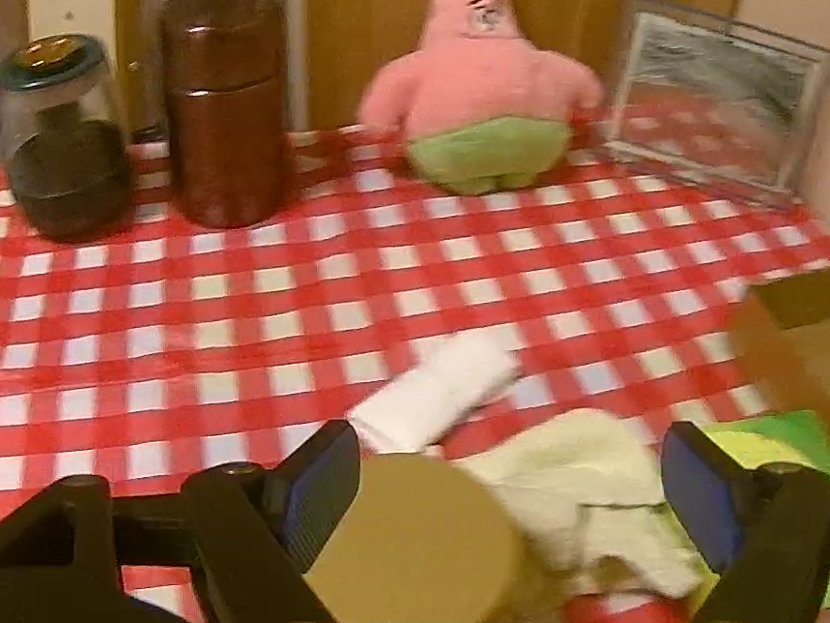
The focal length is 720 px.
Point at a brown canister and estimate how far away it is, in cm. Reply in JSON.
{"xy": [224, 107], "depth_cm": 55.2}
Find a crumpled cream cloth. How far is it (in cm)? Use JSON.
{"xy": [591, 504], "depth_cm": 37.7}
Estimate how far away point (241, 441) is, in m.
0.453
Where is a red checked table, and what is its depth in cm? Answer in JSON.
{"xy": [224, 315], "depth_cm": 53.9}
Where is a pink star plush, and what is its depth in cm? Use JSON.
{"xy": [480, 74], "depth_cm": 62.4}
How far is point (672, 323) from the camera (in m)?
0.587
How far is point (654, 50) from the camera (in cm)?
69.9
